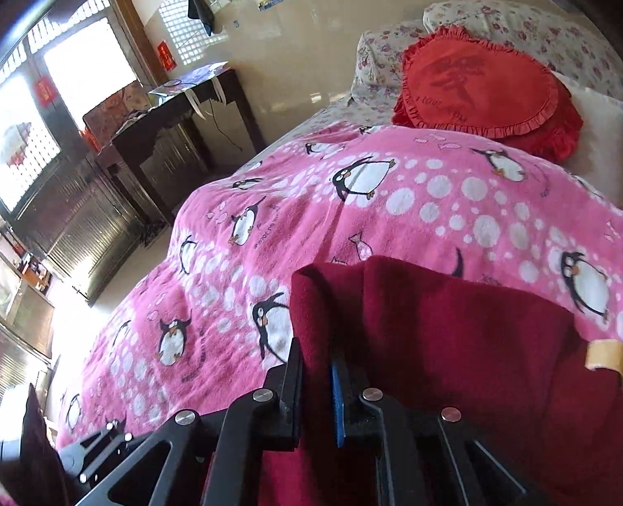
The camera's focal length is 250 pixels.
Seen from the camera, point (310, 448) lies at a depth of 7.3 cm.
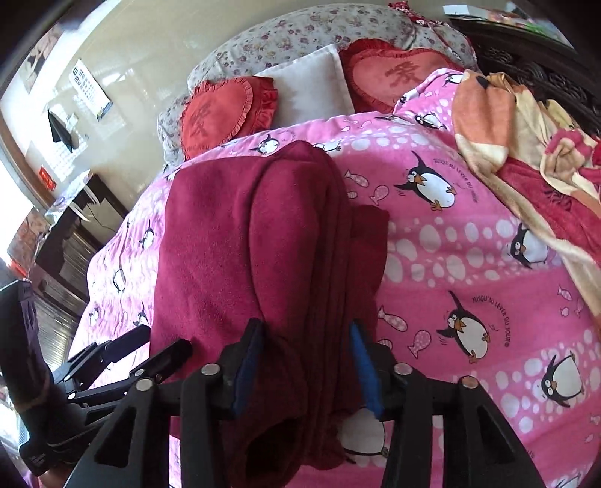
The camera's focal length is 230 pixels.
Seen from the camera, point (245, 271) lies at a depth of 13.2 cm.
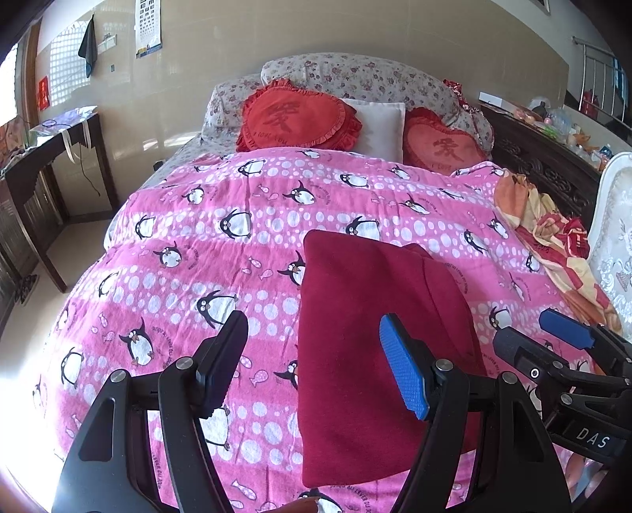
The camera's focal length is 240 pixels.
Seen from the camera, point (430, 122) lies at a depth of 83.1 cm.
